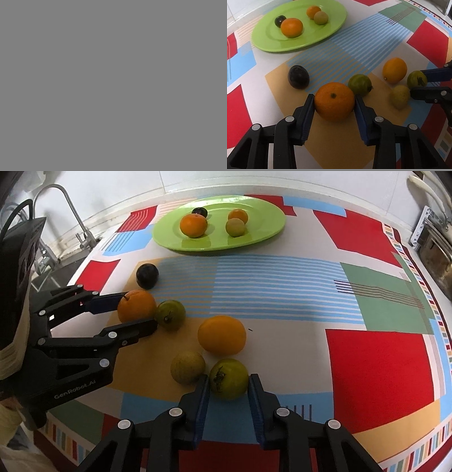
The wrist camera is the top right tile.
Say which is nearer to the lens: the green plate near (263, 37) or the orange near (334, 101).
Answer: orange
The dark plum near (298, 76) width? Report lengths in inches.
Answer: 1.1
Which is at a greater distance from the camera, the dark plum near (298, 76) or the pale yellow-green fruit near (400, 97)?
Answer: dark plum
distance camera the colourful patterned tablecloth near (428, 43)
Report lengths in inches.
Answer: 7.8
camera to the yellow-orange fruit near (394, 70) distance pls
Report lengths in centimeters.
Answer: 13.0
